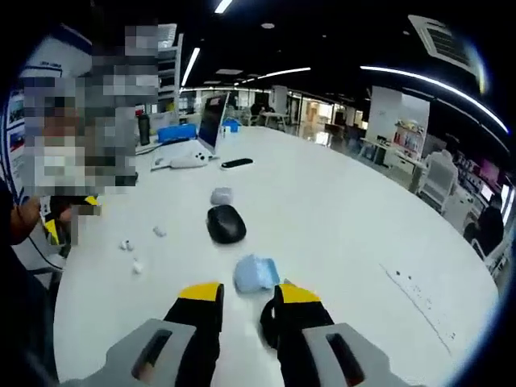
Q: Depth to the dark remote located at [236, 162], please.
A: The depth is 0.559 meters.
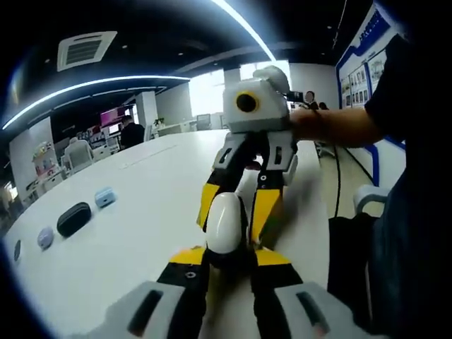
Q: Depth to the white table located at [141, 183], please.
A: The depth is 0.290 meters.
